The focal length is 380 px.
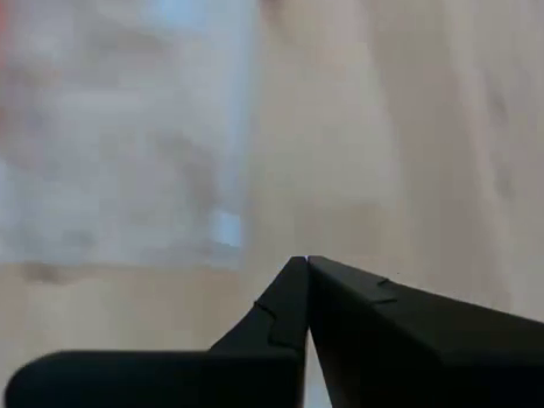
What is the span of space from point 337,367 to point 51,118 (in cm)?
16.1

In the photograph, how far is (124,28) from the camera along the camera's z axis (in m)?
0.17

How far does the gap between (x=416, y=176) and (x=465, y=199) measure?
0.03 metres

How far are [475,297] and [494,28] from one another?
5.41 inches

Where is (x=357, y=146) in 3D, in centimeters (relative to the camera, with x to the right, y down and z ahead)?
(4.1, -2.8, 18.3)

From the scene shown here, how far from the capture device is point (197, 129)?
0.17m

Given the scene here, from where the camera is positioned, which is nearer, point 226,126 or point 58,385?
point 58,385

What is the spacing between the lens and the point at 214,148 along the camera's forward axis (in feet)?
0.57

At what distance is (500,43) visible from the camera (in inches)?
7.49

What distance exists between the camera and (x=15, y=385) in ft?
0.11

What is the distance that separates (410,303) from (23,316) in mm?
176

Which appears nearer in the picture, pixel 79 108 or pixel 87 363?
pixel 87 363

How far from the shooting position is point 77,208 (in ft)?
0.56

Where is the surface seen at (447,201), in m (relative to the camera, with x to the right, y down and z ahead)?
(0.089, -0.001, 0.191)

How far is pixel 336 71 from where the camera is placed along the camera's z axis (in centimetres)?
17.9

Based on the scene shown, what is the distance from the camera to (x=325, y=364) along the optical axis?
0.09m

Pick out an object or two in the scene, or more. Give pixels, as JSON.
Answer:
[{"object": "clear bag", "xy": [69, 146]}]

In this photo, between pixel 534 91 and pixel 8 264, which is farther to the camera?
pixel 534 91
